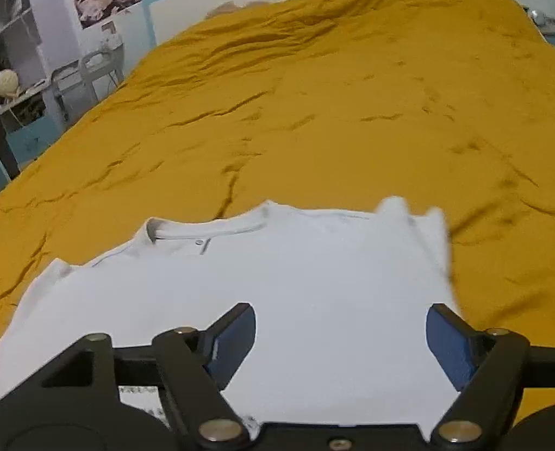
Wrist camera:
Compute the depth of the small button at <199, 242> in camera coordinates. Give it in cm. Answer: Estimated at 45.2cm.
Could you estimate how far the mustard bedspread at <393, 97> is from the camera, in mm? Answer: I'd estimate 690mm.
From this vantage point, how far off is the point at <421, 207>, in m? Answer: I'd estimate 0.387m.
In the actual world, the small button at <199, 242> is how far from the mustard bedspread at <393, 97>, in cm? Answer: About 45.6cm.
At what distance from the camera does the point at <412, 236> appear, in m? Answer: Around 0.341m.
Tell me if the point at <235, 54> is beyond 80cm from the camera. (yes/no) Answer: yes
